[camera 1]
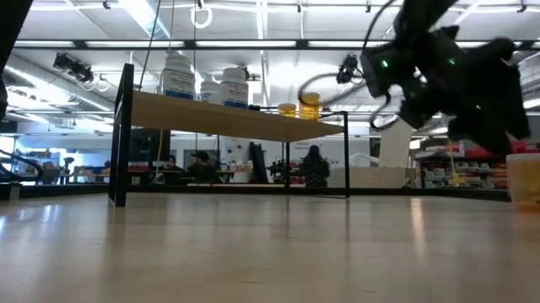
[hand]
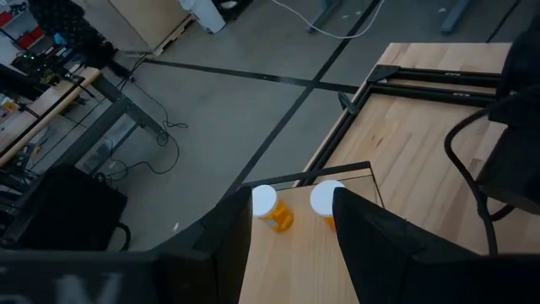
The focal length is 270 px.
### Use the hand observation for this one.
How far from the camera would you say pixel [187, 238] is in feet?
0.2 ft.

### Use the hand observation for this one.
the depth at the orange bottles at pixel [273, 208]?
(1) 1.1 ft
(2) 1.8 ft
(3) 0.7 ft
1

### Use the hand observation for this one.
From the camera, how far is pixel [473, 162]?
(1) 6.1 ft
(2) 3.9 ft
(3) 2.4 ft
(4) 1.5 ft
4

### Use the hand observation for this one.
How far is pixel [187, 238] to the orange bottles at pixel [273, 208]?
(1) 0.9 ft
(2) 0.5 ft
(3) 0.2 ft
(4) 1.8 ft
1

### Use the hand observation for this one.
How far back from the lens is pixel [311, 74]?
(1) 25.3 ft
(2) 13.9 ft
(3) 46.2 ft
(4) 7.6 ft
4

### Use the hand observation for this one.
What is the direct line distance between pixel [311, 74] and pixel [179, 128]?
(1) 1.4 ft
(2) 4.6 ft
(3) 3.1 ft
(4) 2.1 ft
2

